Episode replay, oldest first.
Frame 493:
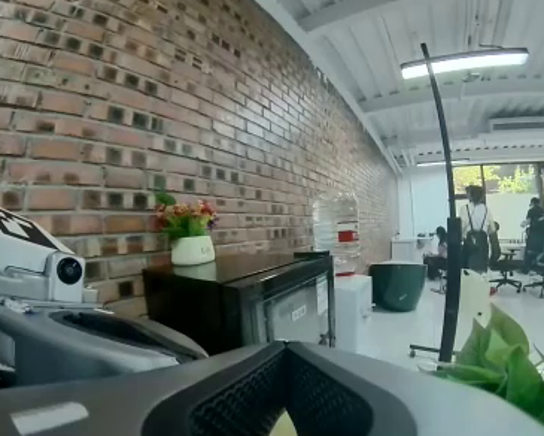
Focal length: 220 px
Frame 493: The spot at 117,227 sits 0.55 m from the camera.
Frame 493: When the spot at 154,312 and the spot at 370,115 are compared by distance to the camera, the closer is the spot at 154,312.
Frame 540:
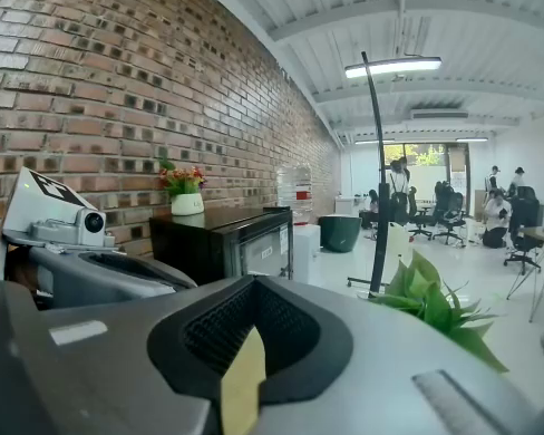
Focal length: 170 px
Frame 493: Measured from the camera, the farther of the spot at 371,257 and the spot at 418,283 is the spot at 371,257.
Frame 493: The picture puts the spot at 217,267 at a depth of 0.52 m.
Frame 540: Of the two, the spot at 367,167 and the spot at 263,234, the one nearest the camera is the spot at 263,234.
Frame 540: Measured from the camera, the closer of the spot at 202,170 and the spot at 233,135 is the spot at 202,170.
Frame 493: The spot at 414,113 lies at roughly 3.16 m from the camera.
